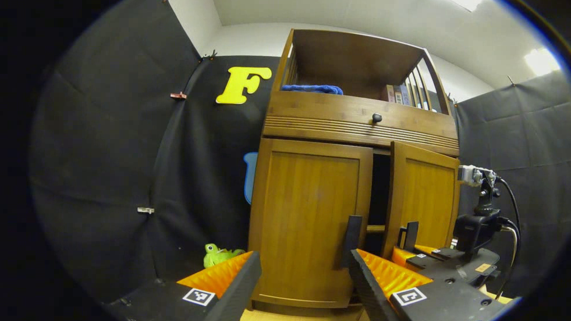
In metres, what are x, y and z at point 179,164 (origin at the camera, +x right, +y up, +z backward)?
(-0.573, -0.020, -0.890)

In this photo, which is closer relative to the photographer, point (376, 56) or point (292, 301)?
point (292, 301)

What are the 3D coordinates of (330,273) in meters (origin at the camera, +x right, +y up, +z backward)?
(0.104, -0.316, -0.369)

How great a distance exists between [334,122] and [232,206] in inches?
26.64

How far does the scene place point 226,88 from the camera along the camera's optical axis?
102.3cm

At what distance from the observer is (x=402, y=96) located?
677 millimetres

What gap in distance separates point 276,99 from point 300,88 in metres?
0.106

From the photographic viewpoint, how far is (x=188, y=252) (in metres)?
0.774

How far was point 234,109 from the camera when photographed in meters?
0.984

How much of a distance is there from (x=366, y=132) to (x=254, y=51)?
4.708 feet

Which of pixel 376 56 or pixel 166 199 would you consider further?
pixel 166 199

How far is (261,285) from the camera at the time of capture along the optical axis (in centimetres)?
38.4

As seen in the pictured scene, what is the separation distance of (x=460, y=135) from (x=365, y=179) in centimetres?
122.4

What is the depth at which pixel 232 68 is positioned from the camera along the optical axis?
1086 millimetres

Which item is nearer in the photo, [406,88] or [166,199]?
[406,88]

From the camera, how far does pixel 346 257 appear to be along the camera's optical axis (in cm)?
34.6

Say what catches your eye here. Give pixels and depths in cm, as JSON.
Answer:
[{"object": "wooden shoe cabinet", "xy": [361, 127], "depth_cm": 42.9}, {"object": "green plush toy", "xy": [218, 256], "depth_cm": 47.1}, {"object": "blue cloth", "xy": [308, 88], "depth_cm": 53.0}, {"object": "dark upright handle", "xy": [354, 241], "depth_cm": 35.2}]

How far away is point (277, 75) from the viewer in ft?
1.765
